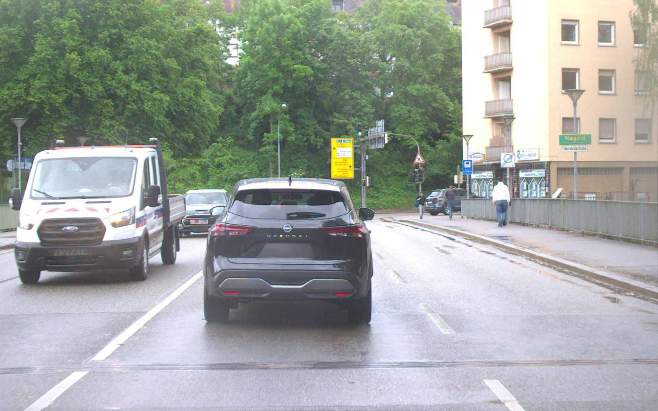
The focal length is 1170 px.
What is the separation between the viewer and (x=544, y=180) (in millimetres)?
70279

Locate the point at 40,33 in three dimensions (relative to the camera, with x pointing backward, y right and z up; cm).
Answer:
(-6821, -1664, 973)

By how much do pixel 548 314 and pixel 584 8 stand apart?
5738 cm

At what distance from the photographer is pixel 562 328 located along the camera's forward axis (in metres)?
12.7

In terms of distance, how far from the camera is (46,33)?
68.9 meters

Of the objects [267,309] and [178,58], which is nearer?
[267,309]

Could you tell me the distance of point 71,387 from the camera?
29.3ft

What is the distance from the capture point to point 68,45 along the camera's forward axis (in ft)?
224

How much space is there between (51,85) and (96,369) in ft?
187

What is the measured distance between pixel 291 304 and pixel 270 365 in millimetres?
1383

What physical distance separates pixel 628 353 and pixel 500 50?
65.5 m

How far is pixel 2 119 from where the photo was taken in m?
66.3

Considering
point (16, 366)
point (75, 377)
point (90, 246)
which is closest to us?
point (75, 377)

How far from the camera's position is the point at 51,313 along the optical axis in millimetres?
14074

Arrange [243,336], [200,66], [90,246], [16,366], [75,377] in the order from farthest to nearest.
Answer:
[200,66] → [90,246] → [243,336] → [16,366] → [75,377]

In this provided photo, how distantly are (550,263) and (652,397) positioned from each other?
1481 centimetres

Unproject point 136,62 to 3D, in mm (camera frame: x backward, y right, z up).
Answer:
(-67914, -10986, 8007)

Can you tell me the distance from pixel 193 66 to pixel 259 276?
5855cm

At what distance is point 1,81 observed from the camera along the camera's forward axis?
66881mm

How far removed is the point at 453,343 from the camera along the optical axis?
11.5m

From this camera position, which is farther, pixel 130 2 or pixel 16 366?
pixel 130 2

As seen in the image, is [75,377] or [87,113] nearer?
[75,377]

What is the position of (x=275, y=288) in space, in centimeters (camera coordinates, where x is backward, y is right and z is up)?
(-1182, -52, -87)
